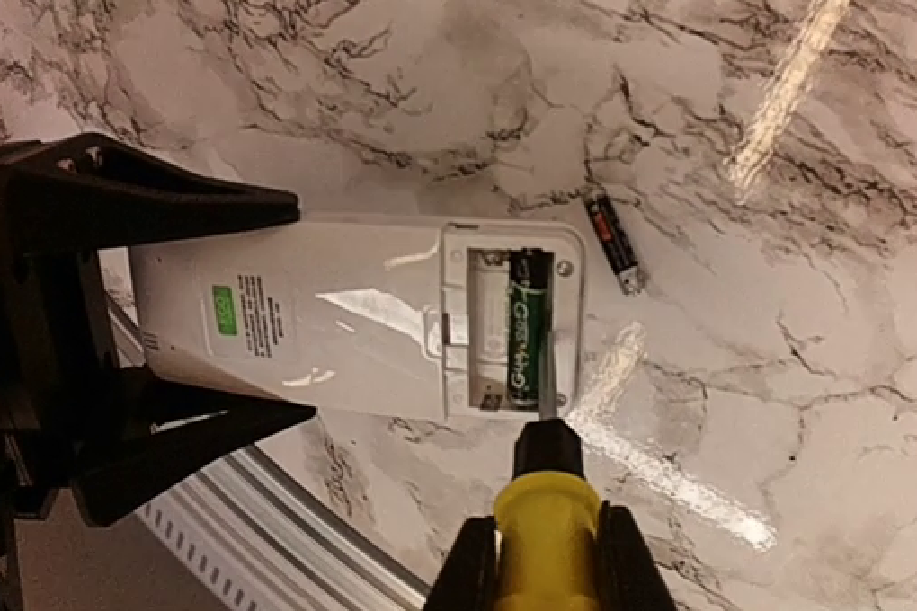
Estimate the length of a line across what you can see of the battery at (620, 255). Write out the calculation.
Physical size ~ 4.2 cm
Edges: (591, 192), (637, 292)
Size in pixels = sqrt((637 - 591)**2 + (292 - 192)**2) = 110 px
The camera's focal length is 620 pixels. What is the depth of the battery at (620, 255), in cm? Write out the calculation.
Distance from the camera = focal length * physical size / size in pixels = 620 * 4.2 / 110 = 23.7 cm
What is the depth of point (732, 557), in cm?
22.9
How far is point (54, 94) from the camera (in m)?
0.34
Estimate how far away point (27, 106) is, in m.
0.36
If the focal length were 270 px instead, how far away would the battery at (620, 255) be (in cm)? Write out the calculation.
Distance from the camera = focal length * physical size / size in pixels = 270 * 4.2 / 110 = 10.3 cm
